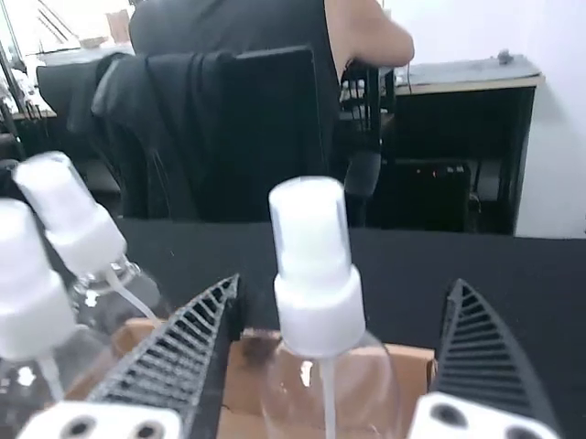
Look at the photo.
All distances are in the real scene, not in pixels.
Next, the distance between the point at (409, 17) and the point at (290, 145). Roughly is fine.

roughly 127 cm

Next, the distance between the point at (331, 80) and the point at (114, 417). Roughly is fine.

roughly 69 cm

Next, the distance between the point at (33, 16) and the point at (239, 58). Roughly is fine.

roughly 187 cm

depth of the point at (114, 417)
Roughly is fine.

roughly 7 cm

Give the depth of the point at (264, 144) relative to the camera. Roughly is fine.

roughly 67 cm

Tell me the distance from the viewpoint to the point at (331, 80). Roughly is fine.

roughly 71 cm

